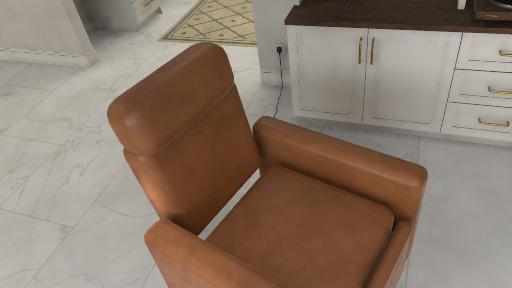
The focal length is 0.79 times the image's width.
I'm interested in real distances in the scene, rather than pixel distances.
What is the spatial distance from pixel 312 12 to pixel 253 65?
1.222 meters

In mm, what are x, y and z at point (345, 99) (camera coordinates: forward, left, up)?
(2472, -547, 272)

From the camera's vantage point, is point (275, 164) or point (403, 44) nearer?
point (275, 164)

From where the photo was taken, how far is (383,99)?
93.73 inches

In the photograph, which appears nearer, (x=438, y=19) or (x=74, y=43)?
(x=438, y=19)

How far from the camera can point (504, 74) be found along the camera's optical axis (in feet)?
6.685

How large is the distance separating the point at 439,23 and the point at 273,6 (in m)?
1.139

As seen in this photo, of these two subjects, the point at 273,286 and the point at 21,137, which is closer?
the point at 273,286

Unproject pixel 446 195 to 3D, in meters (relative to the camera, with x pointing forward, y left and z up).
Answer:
(2.173, -1.023, -0.276)

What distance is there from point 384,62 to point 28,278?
2214 millimetres

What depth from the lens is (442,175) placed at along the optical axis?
228.0 centimetres

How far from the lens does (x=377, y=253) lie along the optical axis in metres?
1.502

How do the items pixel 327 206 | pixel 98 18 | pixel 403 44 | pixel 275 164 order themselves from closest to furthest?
pixel 327 206 → pixel 275 164 → pixel 403 44 → pixel 98 18

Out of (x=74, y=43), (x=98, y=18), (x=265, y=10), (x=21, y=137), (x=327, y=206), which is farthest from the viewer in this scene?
(x=98, y=18)

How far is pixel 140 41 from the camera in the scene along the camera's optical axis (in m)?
4.058

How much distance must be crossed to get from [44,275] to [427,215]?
6.605 ft

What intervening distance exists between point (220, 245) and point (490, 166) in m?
1.656

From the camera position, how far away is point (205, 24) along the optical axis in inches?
163.74

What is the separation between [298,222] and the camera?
1.583 m

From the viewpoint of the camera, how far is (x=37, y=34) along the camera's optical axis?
146.69 inches

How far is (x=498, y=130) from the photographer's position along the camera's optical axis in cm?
226.1

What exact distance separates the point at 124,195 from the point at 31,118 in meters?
1.366

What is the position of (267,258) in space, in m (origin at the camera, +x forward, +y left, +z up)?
(1.480, -0.042, -0.419)
